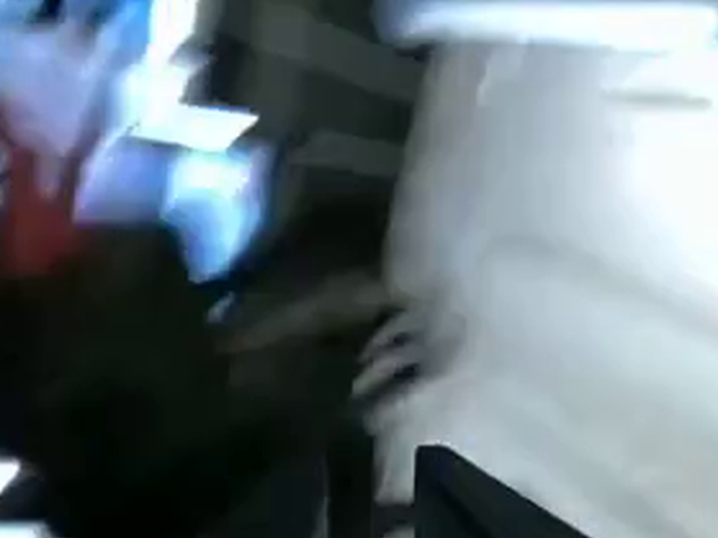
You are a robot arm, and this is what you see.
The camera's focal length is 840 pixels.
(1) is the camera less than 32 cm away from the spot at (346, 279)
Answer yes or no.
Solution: yes
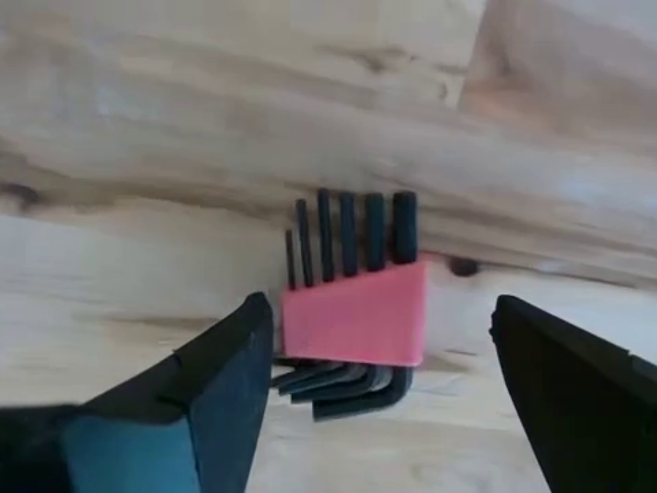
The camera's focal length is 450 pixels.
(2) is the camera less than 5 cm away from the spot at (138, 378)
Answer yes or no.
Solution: no
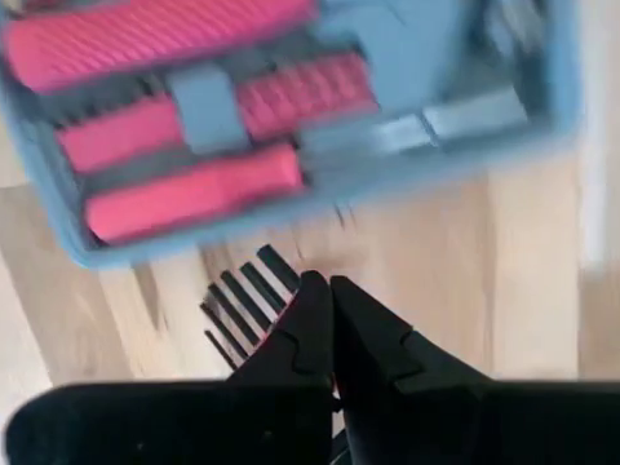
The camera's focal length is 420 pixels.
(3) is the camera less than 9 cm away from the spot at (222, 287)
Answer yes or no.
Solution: no
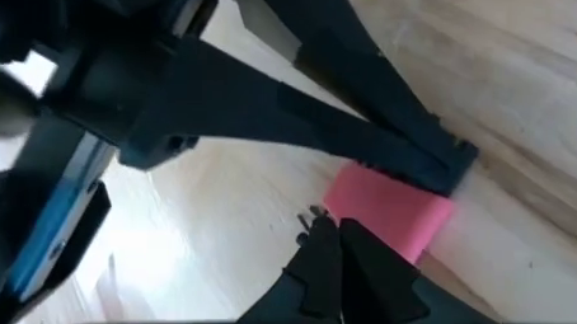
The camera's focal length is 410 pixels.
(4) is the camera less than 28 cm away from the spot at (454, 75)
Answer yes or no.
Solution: yes
